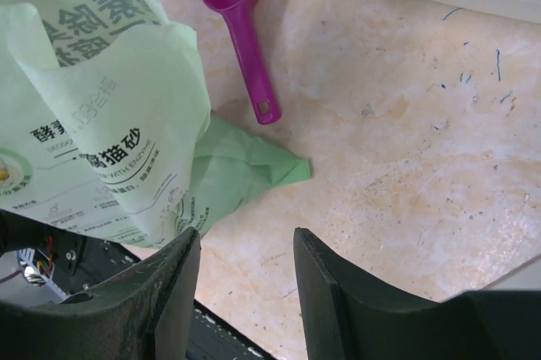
* **the purple scoop at (x=267, y=99) distance (gripper tips):** 201 millimeters.
